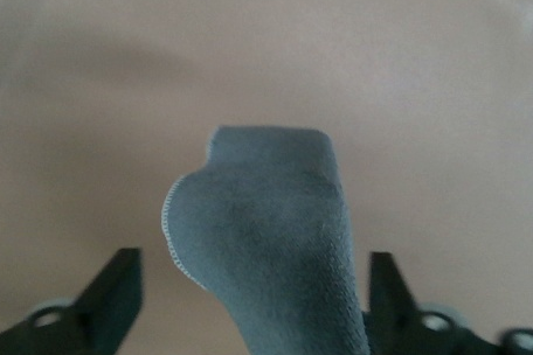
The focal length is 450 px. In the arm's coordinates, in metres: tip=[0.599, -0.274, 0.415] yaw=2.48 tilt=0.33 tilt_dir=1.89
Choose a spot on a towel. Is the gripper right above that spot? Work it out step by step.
Towel: at (269, 259)
Where the gripper would land: (235, 226)
Offset right in the picture ≈ 0.011 m
Offset up in the picture ≈ -0.006 m
Picture right, in the arm's axes = (cos(yaw), sin(yaw)) = (cos(2.48), sin(2.48)) = (-0.789, 0.614)
Picture up, in the arm's axes = (-sin(yaw), cos(yaw)) = (-0.614, -0.789)
Move = offset right × picture right + offset up × picture up = 0.011 × (-0.789, 0.614) + (-0.006) × (-0.614, -0.789) = (-0.005, 0.011) m
Goal = tip + move = (0.599, -0.274) + (-0.005, 0.011) = (0.594, -0.263) m
Length of the move = √((-0.005)² + 0.011²) = 0.012 m
Lined up (within 0.02 m)? 0.012 < 0.02, so yes
